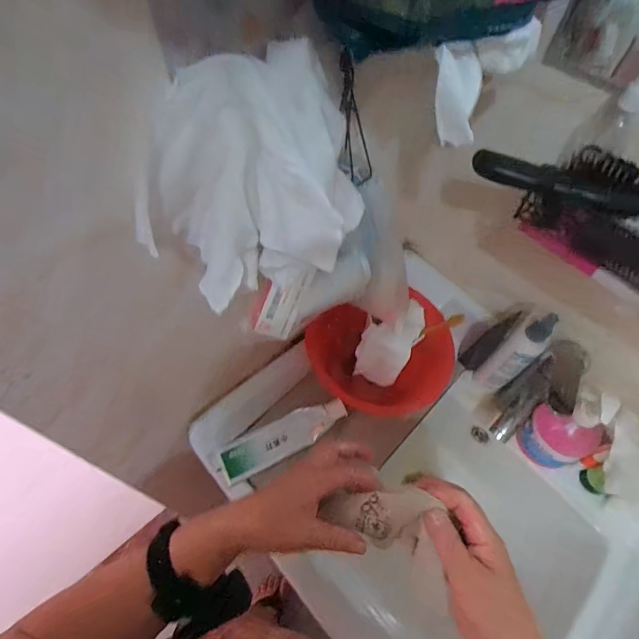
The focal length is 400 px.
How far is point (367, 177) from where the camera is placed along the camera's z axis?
41.1 centimetres

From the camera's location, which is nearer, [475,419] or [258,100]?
[258,100]

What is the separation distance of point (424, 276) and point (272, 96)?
45.7 cm

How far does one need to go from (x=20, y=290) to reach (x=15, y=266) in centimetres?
2.5

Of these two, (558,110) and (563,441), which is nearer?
(558,110)

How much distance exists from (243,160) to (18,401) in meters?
0.271

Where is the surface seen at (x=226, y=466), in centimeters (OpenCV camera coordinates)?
(-12.2, 19.3, 52.8)

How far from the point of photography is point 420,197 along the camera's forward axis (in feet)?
1.973

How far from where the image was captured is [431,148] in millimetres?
553

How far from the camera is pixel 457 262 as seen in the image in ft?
2.066

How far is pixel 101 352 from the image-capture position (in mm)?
372

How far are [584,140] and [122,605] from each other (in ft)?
1.983

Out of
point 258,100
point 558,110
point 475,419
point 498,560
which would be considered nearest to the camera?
point 258,100

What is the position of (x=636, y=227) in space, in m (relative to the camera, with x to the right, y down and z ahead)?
(0.300, -0.087, 0.380)

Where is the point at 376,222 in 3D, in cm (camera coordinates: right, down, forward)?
(6.2, -10.7, 44.2)

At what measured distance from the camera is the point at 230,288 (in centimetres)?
31.5

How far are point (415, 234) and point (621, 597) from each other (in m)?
0.551

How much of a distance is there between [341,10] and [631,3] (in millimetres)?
361

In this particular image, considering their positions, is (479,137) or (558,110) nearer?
(558,110)

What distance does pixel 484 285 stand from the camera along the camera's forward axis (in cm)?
62.3

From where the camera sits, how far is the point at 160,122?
264 mm

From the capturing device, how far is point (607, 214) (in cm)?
40.0

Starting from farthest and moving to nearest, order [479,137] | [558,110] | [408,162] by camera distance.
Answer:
[408,162]
[479,137]
[558,110]
